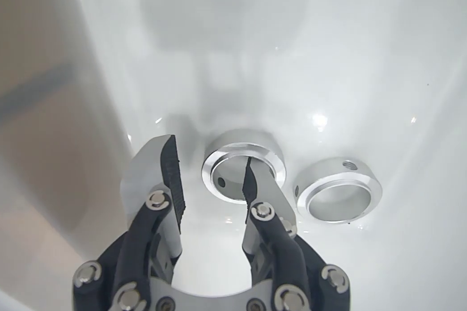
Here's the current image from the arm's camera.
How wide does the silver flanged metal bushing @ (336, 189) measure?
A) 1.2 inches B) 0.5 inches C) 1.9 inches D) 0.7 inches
C

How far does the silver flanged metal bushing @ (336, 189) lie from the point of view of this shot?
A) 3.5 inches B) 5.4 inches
B

